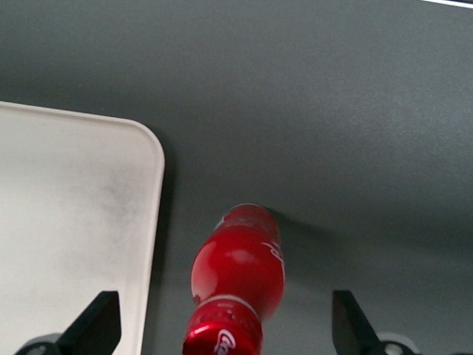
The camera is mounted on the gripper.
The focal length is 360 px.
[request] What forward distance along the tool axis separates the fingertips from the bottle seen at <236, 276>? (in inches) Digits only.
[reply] 0.3
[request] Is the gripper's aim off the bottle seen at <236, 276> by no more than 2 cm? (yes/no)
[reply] Yes.
